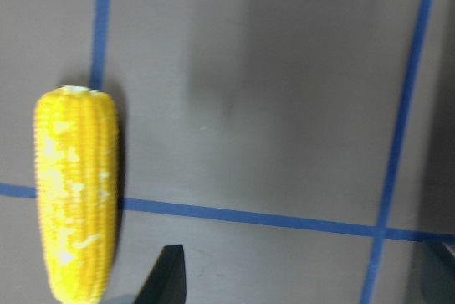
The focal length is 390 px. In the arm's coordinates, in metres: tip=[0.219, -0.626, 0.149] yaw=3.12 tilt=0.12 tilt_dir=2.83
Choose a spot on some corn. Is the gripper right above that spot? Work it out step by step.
Corn: pixel (75, 122)
Where the gripper would land: (264, 155)
Error right in the image ≈ -0.125 m
Error up in the image ≈ 0.040 m
Image right, in the arm's axes = (cos(yaw), sin(yaw)) = (cos(3.12), sin(3.12)) = (-1.000, 0.022)
Image up, in the arm's axes = (-sin(yaw), cos(yaw)) = (-0.022, -1.000)
Move = error right * image right + error up * image up = -0.125 * (-1.000, 0.022) + 0.040 * (-0.022, -1.000) = (0.124, -0.043) m
Goal = tip + move = (0.219, -0.626) + (0.124, -0.043) = (0.343, -0.669) m
Length of the move = sqrt(0.124^2 + (-0.043)^2) = 0.131 m
Lined up (within 0.02 m)? 0.131 >= 0.02, so no
